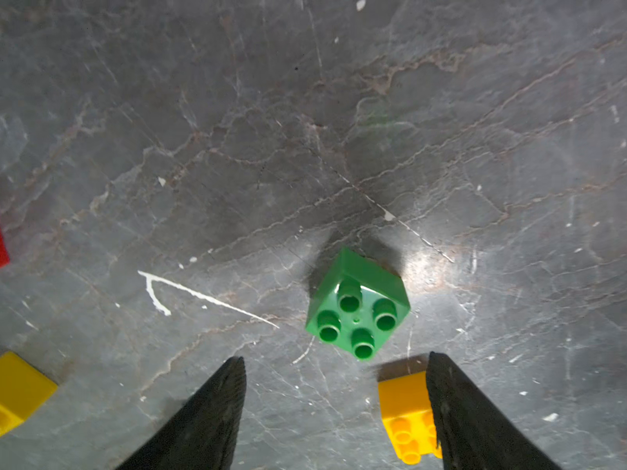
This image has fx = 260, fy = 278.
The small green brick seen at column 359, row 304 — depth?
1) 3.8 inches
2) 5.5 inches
1
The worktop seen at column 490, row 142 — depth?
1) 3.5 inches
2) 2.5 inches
1
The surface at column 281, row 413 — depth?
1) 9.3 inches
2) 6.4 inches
2
